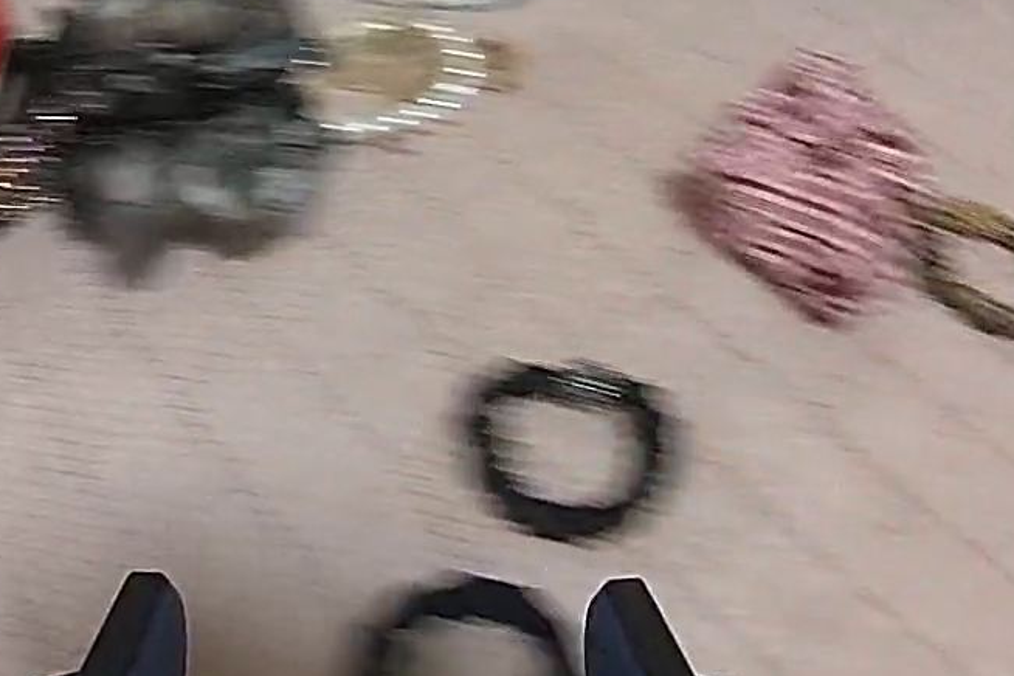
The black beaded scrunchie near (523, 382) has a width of 5.2 centimeters.
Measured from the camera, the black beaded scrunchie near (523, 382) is 26.0 centimeters away.
